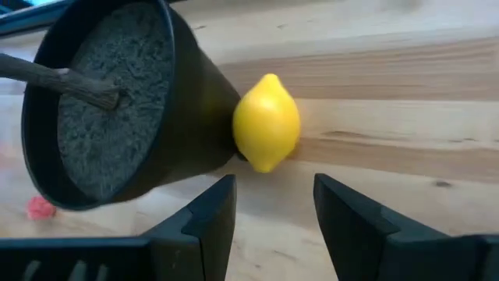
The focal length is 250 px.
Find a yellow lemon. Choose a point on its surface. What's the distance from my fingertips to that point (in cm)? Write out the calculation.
Where the fingertips would meet: at (279, 184), depth ≈ 10.9 cm
Yellow lemon: at (266, 133), depth ≈ 15.1 cm
Forward = object depth − fingertip depth = 15.1 − 10.9 = 4.2 cm
Right of the fingertips ≈ -0.4 cm
Down from the fingertips ≈ -2.3 cm
Distance = √(forward² + right² + down²) = √(4.2² + (-0.4)² + (-2.3)²) = 4.8 cm
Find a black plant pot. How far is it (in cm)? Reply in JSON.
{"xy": [117, 109], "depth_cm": 14.0}
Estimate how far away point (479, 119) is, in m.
0.14
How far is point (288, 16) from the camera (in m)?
0.20
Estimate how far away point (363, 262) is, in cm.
6.7
